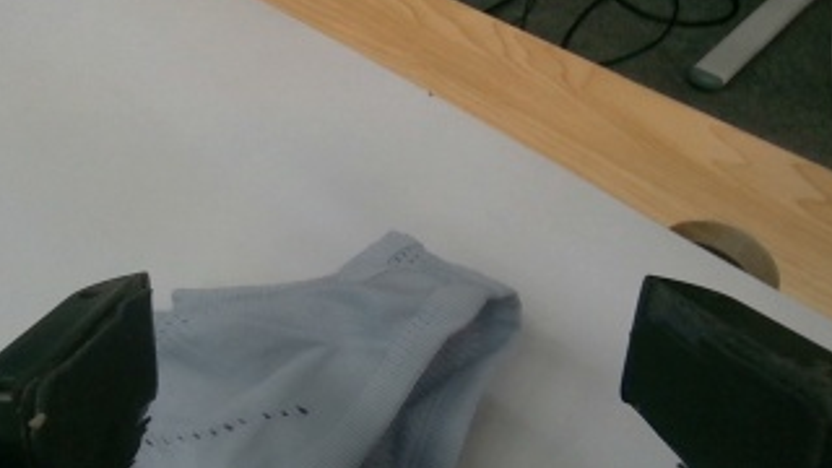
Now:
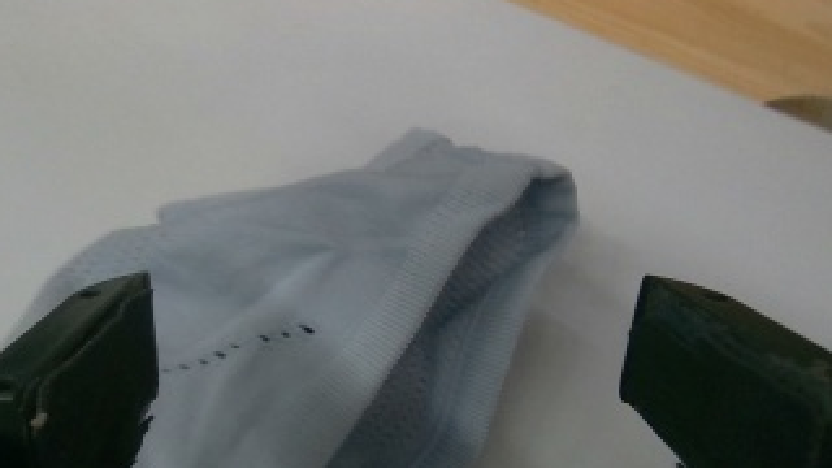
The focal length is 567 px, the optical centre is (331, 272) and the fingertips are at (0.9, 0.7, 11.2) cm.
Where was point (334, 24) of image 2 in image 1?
[323, 122]
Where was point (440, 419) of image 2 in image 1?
out of view
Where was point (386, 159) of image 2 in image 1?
[368, 263]
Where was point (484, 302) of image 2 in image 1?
[445, 390]
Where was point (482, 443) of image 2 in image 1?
out of view
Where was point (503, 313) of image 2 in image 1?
[459, 400]
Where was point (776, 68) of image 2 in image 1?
[686, 195]
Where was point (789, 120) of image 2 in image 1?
[691, 246]
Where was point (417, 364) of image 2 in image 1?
[388, 440]
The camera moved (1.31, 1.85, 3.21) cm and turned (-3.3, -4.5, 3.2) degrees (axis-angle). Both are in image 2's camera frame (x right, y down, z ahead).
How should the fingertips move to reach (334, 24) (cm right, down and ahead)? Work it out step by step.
Same point in image 1: (323, 122)
Lens distortion: small
Corrected for the turn = (323, 122) rotated by (3.3, 4.5, -3.2) degrees = (358, 86)
Parallax in y = 86 - 24 = 62 px
Pixels from centre = 86 - 272 = -186 px
Depth = (focal length * move down - pixels from centre * move ahead) / parallax = (567 * 1.85 - (-186) * 3.21) / 62 = (1048.95 - (-597.06)) / 62 = 1646.01 / 62 = 26.5 cm
Right of the camera = (x - centre x) * depth / focal length = (334 - 331) * 26.5 / 567 = 0.1 cm
Down from the camera = (y - centre y) * depth / focal length = (24 - 272) * 26.5 / 567 = -11.6 cm
Offset = (right, down, depth) - fingertips = (0.1, -11.6, 26.5) - (0.9, 0.7, 11.2) = (-0.8, -12.3, 15.3) cm
Between the fingers? no
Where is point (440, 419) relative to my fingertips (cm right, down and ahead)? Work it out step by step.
Same point in image 1: out of view, so can't triangulate
Depth by eye ~ 15.5 cm
Right of the camera = (x - centre x) * depth / focal length = (440 - 331) * 15.5 / 567 = 3.0 cm
Down from the camera = (y - centre y) * depth / focal length = (419 - 272) * 15.5 / 567 = 4.0 cm
Offset = (right, down, depth) - fingertips = (3.0, 4.0, 15.5) - (0.9, 0.7, 11.2) = (2.1, 3.3, 4.3) cm
Between the fingers? no
